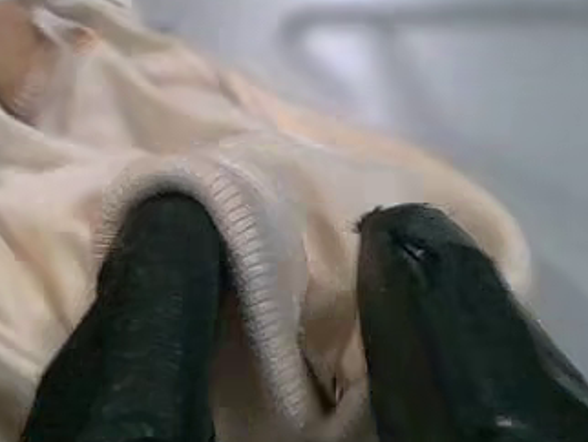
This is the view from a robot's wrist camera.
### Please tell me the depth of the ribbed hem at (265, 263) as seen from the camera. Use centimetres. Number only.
9

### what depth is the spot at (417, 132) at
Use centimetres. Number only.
19

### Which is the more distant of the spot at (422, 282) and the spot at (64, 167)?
spot at (64, 167)

